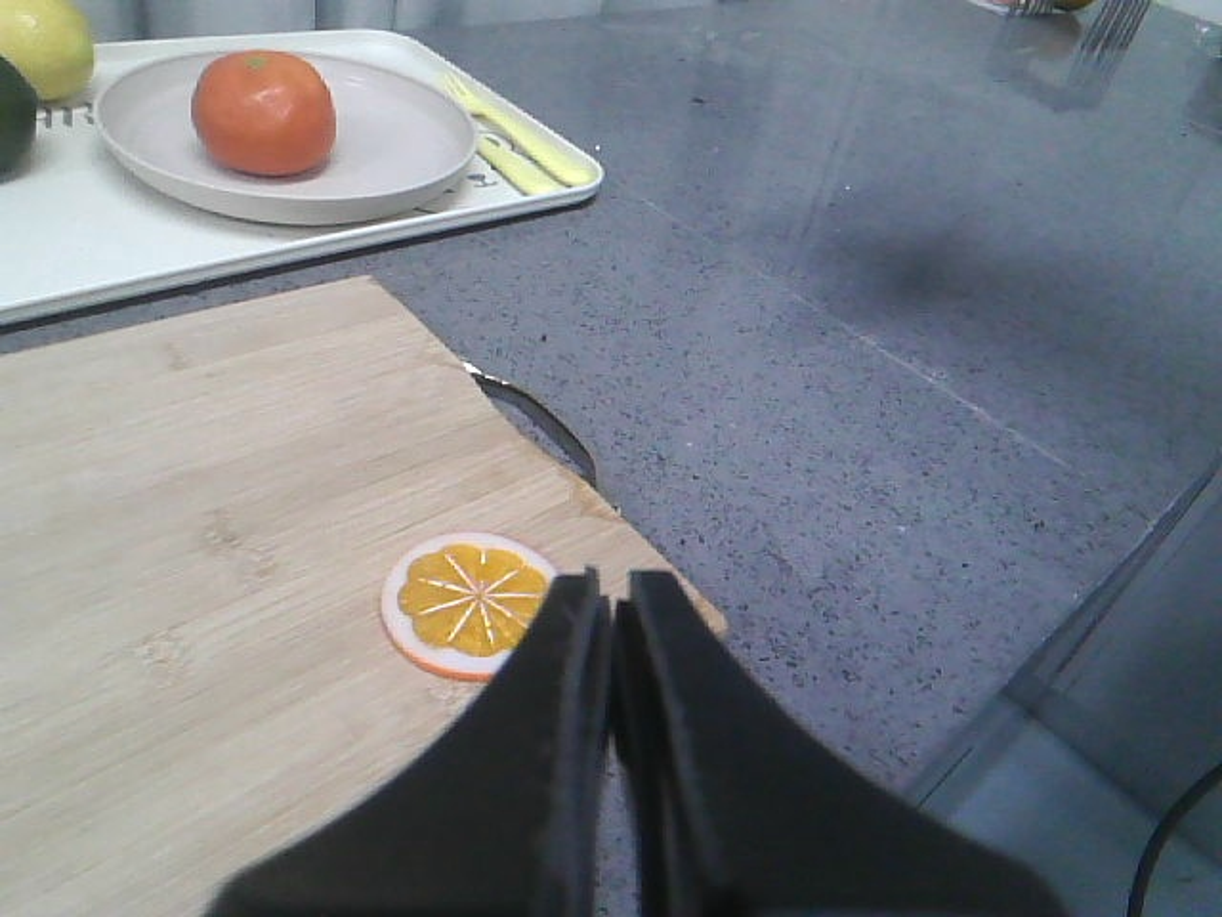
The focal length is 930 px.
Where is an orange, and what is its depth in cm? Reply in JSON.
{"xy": [260, 104], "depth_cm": 47.2}
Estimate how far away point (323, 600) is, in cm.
29.2
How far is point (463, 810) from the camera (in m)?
0.068
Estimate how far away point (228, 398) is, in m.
0.356
